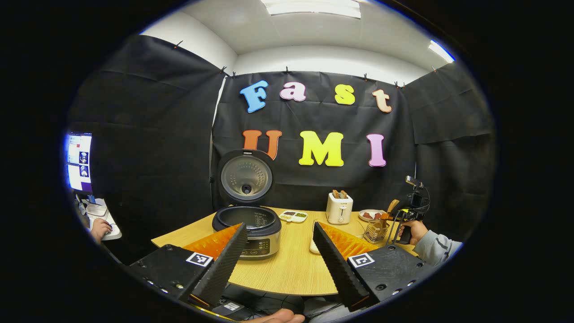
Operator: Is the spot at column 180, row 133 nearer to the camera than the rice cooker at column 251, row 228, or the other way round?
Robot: the rice cooker at column 251, row 228
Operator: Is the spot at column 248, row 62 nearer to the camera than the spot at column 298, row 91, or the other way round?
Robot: the spot at column 298, row 91
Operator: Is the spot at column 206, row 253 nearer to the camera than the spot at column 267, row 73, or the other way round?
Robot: the spot at column 206, row 253
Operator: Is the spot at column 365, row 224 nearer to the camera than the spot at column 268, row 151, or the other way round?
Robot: the spot at column 365, row 224
